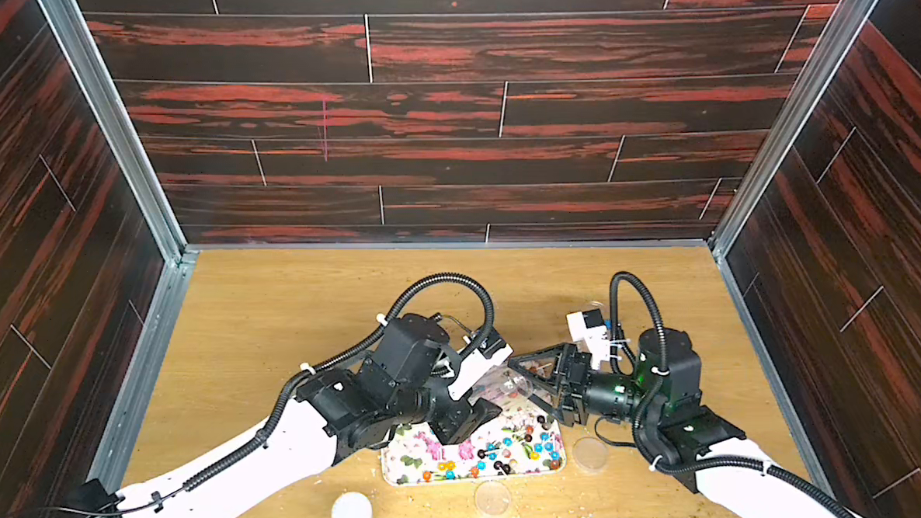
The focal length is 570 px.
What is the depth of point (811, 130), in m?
0.99
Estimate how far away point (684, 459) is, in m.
0.60
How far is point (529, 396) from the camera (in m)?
0.78
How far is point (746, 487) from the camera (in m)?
0.54
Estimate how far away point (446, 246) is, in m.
1.22
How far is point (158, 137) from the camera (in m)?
1.04
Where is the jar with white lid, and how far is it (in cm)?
(352, 512), 76.2 cm
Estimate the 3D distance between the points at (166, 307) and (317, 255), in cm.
32.1
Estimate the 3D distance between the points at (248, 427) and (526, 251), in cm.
83.2
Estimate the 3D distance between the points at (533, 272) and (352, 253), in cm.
38.2
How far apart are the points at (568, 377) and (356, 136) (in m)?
0.59
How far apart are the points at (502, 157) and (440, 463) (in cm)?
55.9
